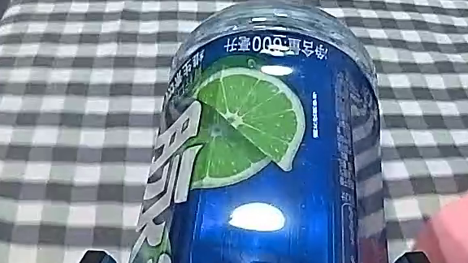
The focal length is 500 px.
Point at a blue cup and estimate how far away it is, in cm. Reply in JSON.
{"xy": [265, 218], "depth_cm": 10.0}
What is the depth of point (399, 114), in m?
0.22
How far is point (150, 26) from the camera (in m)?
0.25
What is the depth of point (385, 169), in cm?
19.6
